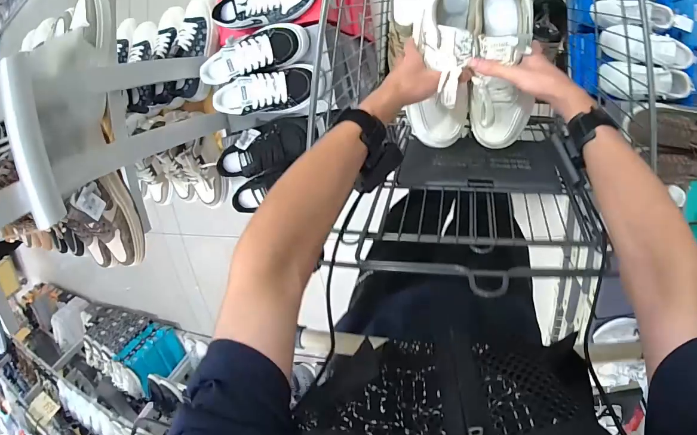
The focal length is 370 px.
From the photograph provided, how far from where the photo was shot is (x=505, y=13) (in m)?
0.44

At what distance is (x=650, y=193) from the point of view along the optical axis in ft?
0.79

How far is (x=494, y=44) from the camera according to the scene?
41.5 cm

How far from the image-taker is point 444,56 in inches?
17.76

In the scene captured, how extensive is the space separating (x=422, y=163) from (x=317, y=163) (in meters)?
0.31

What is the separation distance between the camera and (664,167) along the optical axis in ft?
2.06

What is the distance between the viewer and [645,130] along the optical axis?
64.3cm

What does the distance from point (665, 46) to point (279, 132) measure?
3.229 feet

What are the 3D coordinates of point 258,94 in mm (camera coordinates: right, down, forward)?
(-213, -271, 787)

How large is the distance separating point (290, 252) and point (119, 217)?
540 mm

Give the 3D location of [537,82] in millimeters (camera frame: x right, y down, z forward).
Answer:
(221, -162, 377)

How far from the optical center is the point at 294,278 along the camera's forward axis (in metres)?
0.32

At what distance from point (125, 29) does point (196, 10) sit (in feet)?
1.19

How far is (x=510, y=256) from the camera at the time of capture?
0.67 metres

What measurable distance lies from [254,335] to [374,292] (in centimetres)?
37.2

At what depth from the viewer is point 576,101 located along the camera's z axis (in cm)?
33.7

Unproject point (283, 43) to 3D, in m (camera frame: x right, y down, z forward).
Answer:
(-0.162, -0.386, 0.762)
